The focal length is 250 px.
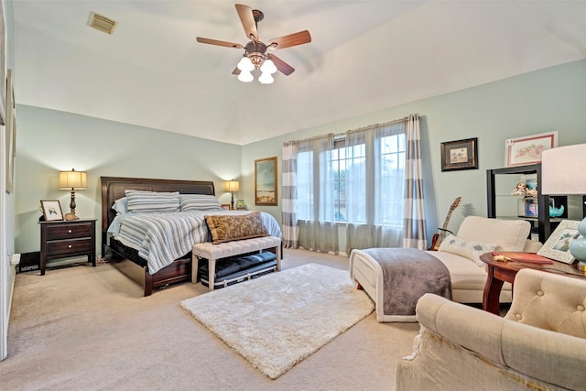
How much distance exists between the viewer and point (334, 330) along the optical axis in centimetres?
195

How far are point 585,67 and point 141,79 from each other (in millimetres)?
5563

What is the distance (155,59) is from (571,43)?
189 inches

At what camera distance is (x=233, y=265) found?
3.05m

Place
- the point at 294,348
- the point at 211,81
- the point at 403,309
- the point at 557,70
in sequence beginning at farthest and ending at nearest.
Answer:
the point at 211,81
the point at 557,70
the point at 403,309
the point at 294,348

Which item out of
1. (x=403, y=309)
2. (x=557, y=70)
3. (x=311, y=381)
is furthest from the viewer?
(x=557, y=70)

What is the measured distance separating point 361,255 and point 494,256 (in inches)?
42.6

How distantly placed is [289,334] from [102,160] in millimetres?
4519

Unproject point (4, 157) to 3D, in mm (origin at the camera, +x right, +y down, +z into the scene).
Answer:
(-1887, -251, 1604)

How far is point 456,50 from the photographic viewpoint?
9.29 ft

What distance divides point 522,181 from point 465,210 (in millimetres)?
668

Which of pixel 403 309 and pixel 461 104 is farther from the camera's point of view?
pixel 461 104

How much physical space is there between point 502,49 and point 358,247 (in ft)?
10.4

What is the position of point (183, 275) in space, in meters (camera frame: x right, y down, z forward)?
(-1.34, 0.97, 3.00)

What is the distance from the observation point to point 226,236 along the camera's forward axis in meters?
3.12

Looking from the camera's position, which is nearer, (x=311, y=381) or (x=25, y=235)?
(x=311, y=381)

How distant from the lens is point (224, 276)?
2.92 meters

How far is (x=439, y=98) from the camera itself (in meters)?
3.42

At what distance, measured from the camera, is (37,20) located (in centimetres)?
275

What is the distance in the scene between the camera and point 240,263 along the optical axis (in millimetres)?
3141

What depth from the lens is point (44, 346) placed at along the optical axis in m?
1.77

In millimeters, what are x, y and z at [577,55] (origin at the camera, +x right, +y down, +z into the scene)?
(2877, -1418, 2484)

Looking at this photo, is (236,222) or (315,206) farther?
(315,206)
